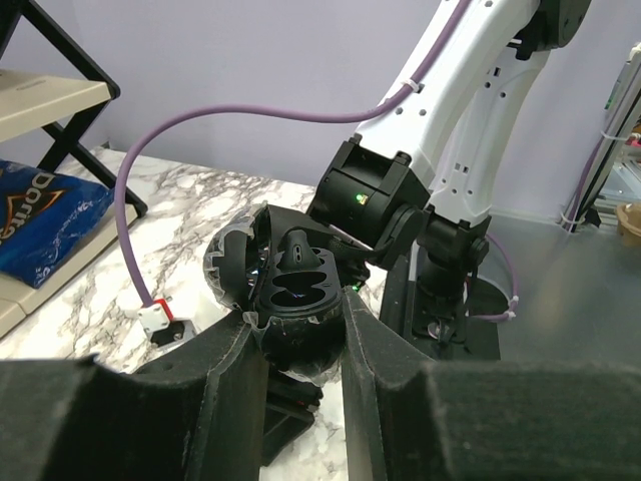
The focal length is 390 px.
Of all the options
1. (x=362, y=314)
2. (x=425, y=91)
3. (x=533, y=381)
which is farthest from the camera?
(x=425, y=91)

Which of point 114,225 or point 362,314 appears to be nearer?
point 362,314

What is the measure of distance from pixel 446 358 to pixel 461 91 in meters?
0.326

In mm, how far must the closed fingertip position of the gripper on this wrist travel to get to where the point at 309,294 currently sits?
24

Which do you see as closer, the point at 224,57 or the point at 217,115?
the point at 224,57

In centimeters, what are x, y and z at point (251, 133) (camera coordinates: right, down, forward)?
(-15.5, -24.1, 84.8)

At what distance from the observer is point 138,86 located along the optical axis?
0.846 meters

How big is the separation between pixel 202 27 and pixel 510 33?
24.51 inches

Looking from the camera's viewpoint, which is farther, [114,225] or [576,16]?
[114,225]

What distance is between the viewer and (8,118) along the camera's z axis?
42.2 centimetres

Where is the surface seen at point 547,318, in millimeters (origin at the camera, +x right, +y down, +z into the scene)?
(323, 105, 561)

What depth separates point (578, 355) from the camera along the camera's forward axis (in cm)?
51.0

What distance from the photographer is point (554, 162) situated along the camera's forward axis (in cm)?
72.2

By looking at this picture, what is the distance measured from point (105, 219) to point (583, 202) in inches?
33.06

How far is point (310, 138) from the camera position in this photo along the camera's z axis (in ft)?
2.695

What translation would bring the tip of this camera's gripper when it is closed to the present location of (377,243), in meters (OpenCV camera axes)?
(0.047, -0.020, 0.145)

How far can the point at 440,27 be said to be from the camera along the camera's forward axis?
30.2 centimetres

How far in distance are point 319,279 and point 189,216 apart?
0.624 meters

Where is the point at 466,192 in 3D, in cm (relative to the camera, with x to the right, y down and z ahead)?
(16.7, -6.1, 45.8)

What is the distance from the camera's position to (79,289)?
1.783 ft

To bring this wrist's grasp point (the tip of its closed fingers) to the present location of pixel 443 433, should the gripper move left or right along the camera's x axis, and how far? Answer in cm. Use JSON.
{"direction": "right", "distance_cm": 1.6}

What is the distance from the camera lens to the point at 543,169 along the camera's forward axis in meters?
0.735

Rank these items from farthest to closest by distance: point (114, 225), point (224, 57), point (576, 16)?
point (224, 57)
point (114, 225)
point (576, 16)

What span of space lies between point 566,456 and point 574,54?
2.538 ft

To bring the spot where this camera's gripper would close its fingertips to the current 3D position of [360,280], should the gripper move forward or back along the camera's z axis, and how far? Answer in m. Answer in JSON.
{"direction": "forward", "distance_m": 0.166}

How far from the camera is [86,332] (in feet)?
1.591

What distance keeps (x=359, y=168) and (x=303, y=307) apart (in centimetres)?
20.8
